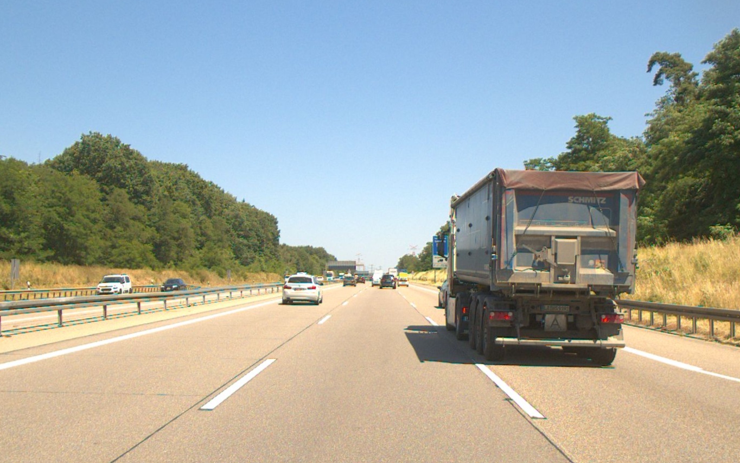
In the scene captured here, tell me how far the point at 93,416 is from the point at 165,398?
4.93 ft

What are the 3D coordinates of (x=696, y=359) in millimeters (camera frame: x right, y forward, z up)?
(6418, 17077, -2392)

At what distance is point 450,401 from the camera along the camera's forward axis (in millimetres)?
10647

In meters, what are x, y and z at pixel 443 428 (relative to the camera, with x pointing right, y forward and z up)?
(0.73, 8.66, -1.87)

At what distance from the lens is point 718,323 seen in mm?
25928

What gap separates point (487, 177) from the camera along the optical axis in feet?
52.2

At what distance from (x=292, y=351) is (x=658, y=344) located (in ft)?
30.4

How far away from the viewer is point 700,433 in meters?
8.59

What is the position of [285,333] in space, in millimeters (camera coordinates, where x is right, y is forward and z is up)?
(-2219, 22892, -2535)

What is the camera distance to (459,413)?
9.73 metres

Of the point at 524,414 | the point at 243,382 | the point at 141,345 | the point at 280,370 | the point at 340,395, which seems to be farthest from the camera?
the point at 141,345

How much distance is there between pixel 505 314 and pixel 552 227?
1.66 metres

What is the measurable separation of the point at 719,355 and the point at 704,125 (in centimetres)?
4302

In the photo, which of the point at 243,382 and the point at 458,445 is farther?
the point at 243,382

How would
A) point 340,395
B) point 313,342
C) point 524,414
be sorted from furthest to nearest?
point 313,342, point 340,395, point 524,414

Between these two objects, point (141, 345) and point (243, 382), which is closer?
point (243, 382)

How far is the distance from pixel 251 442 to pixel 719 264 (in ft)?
96.5

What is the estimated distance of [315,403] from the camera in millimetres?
10307

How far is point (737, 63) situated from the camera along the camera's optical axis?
54449 millimetres

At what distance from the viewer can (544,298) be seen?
587 inches

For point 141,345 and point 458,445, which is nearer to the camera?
point 458,445

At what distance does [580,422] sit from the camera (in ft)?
30.1

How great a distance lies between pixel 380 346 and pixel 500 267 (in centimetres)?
505
